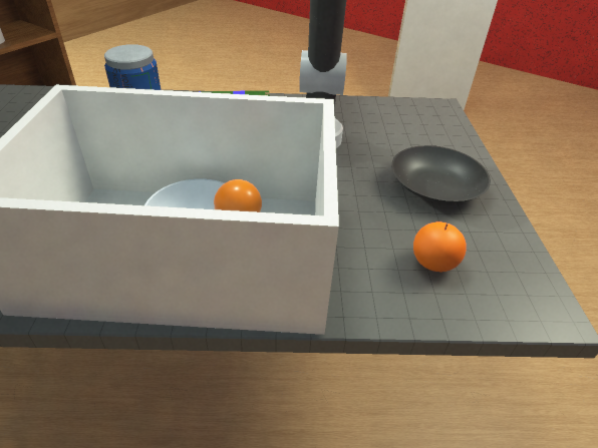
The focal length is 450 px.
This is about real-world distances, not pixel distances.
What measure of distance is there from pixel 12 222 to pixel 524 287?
602 mm

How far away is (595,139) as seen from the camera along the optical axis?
2213 mm

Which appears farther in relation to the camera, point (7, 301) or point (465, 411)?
point (465, 411)

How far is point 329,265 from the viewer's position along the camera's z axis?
0.452 m

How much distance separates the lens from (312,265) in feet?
1.486

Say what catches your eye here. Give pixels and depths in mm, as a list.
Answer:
- bowl (440, 173): 783 mm

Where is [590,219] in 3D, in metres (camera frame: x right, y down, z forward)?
(1.118, -0.016, 1.745)

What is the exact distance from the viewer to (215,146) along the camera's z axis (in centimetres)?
65.3

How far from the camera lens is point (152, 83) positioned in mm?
802

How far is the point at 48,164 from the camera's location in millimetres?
583

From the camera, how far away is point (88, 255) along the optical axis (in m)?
0.456

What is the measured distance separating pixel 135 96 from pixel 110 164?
12.9 cm

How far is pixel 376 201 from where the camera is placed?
2.371ft

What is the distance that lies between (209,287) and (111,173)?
0.320 m

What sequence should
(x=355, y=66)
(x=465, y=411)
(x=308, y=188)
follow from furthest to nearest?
1. (x=355, y=66)
2. (x=465, y=411)
3. (x=308, y=188)

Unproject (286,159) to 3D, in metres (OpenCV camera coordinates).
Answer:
(-0.018, -0.095, 0.664)

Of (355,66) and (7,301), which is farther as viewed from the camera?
(355,66)

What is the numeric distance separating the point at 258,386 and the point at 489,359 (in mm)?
642
